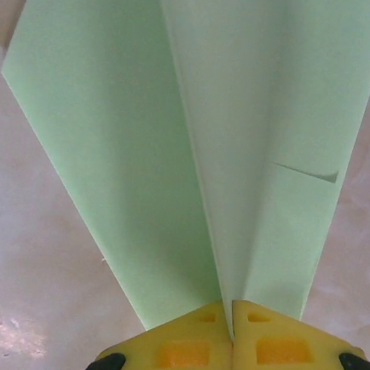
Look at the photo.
**Question:** Say the depth of the narrow light green paper plane at <236, 146>. I need it in millimetres. Reply in plain English.
**Answer:** The distance between the lens and the narrow light green paper plane at <236, 146> is 97 millimeters.

**Question:** which way in the cam pic up or down so the jaws face the narrow light green paper plane at <236, 146>
Reply in plain English.
**Answer:** Seen from the hand camera, aiming at the narrow light green paper plane at <236, 146> calls for a shift up.

**Question:** sideways move needed to align with the narrow light green paper plane at <236, 146>? I need it in millimetres. Reply in plain English.
**Answer:** The arm's lateral step to align the jaws with the narrow light green paper plane at <236, 146> is 2 millimeters to the right.

